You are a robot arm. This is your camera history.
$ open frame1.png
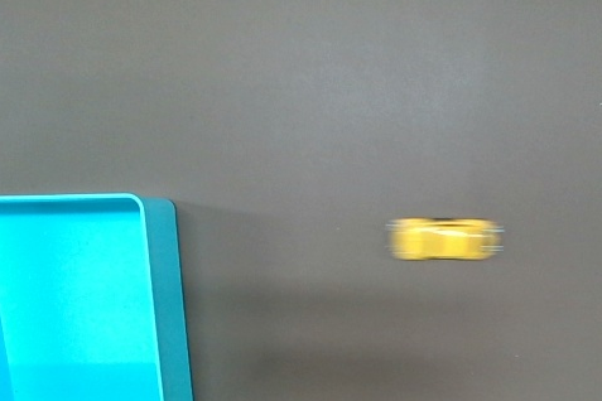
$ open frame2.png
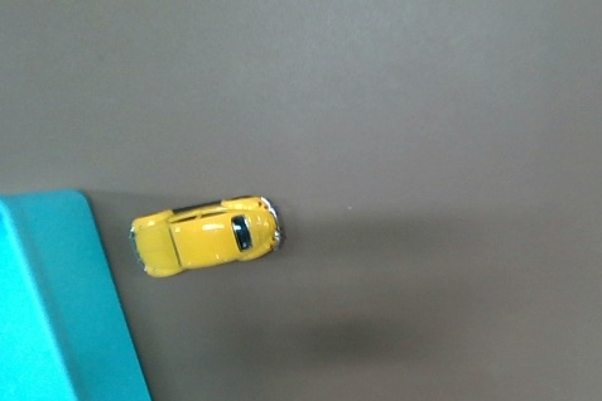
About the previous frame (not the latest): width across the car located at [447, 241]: 4.6 cm.
